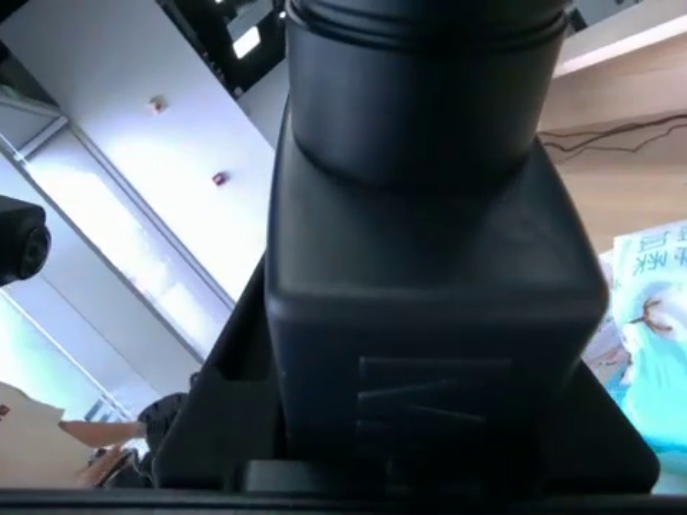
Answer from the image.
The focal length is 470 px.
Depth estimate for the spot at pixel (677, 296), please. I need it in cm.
30.7 cm
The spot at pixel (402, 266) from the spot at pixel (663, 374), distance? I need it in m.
0.298 m
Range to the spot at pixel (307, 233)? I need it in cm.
5.7 cm
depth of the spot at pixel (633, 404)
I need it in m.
0.285 m
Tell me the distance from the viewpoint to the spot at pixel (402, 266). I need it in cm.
5.4 cm
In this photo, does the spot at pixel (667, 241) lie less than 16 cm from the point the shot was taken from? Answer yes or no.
no
